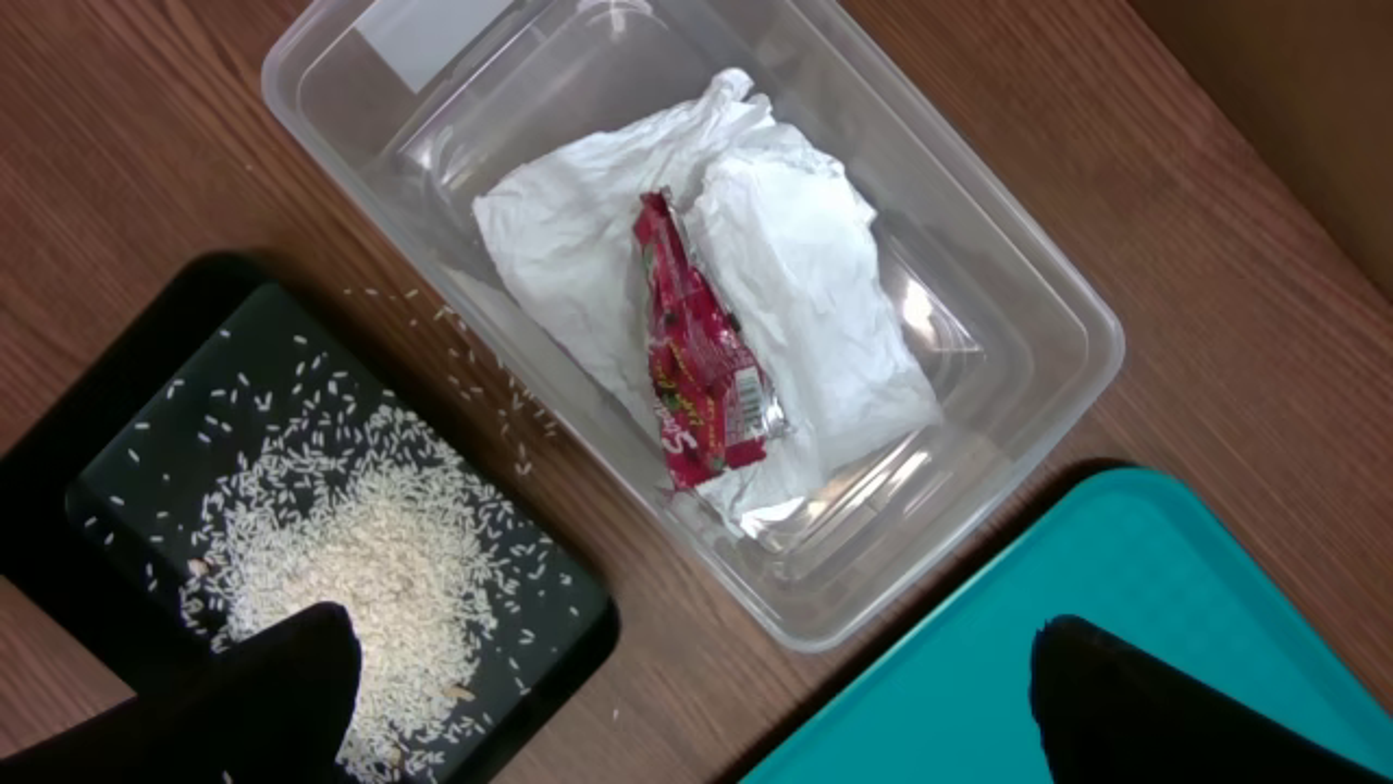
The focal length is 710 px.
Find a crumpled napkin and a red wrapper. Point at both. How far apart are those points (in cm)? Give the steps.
Crumpled napkin: pixel (810, 284), depth ≈ 34.8 cm
Red wrapper: pixel (697, 373), depth ≈ 32.5 cm
Offset across the image ≈ 7.1 cm
Depth offset = 34.8 − 32.5 = 2.3 cm
Distance = √(offset across the image² + depth offset²) = √(7.1² + 2.3²) = 7.5 cm
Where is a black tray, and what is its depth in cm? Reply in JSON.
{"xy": [549, 591], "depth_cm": 36.8}
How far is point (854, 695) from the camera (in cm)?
37.6
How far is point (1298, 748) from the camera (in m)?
0.061
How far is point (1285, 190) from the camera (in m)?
0.388
